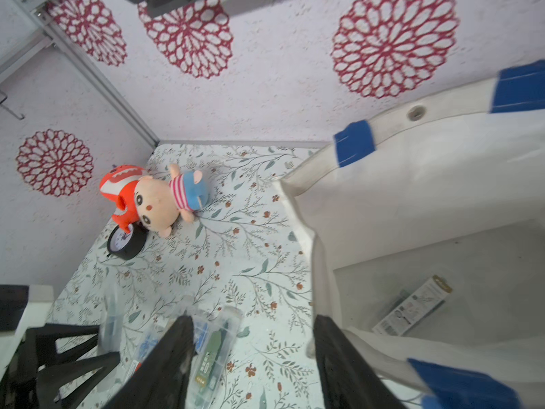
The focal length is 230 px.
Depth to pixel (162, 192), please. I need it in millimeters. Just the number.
500
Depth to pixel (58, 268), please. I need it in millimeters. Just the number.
616
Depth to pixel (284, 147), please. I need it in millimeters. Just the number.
579
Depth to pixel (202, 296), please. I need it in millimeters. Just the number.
443
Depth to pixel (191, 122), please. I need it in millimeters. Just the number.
682
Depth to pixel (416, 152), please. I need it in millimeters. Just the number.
265
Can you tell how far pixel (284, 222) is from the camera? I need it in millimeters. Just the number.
470
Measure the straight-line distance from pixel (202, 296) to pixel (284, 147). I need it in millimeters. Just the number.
374
